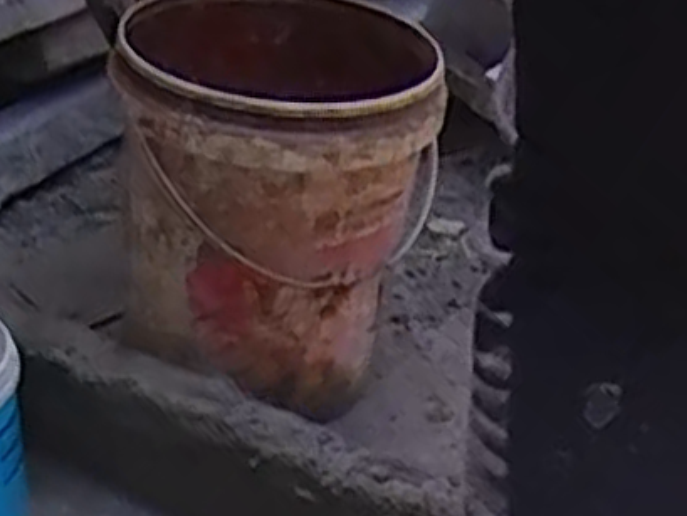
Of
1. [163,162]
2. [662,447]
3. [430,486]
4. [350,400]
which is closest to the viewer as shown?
[662,447]

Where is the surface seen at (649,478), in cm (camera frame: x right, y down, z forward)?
(9.4, 6.8, 35.9)

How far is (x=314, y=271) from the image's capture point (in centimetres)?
105.9

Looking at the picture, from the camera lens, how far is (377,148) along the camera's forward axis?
1002mm

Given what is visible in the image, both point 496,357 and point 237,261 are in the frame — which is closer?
point 496,357

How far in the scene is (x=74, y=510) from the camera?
1.020 meters

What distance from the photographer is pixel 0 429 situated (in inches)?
36.09

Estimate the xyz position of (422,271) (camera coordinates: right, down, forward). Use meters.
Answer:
(0.097, 0.017, 1.425)

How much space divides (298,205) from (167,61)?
0.898 ft

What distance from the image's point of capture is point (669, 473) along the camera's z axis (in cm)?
36.1

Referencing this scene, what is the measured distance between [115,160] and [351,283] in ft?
2.270

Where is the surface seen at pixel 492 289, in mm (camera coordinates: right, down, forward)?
(49, 11, 378)

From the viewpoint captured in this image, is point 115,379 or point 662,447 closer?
point 662,447

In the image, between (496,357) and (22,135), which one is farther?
(22,135)

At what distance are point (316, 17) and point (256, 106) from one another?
0.300 m

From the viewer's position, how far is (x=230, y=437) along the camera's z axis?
955 millimetres

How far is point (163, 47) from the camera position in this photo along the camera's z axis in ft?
3.896

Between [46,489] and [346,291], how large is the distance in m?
0.334

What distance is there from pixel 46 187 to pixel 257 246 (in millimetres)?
629

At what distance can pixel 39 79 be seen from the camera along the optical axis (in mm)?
1608

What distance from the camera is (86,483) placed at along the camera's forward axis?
1037mm

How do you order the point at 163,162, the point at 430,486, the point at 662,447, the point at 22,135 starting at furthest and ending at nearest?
the point at 22,135 > the point at 163,162 > the point at 430,486 > the point at 662,447

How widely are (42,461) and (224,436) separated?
195mm
